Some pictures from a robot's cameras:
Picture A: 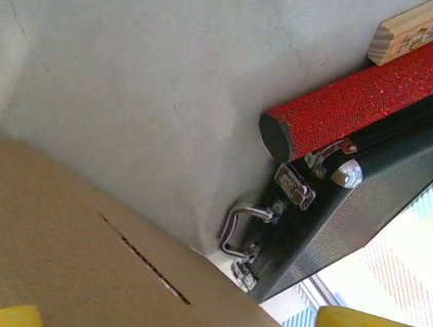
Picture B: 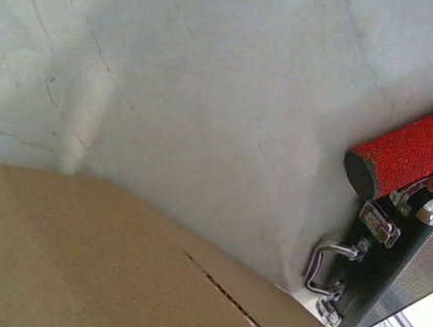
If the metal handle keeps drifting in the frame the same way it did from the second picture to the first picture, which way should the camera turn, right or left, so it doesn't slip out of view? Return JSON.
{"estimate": "left"}
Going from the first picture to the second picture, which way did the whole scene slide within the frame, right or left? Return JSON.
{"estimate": "right"}
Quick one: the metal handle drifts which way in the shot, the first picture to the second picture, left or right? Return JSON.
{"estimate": "right"}
